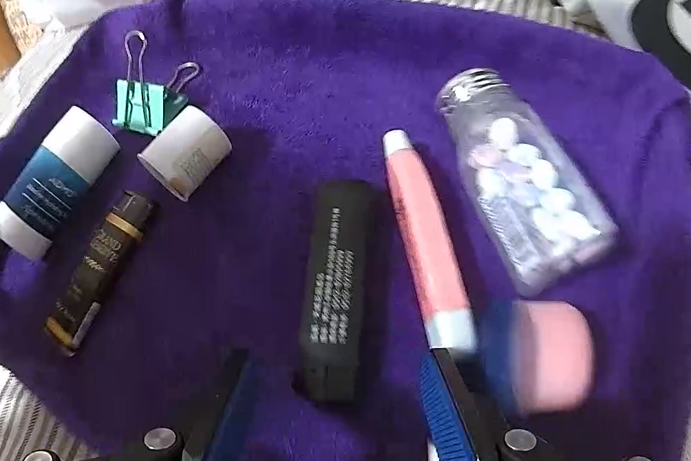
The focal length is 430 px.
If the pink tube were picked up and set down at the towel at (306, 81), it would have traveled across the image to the left.
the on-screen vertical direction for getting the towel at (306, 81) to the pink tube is down
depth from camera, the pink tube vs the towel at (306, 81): closer
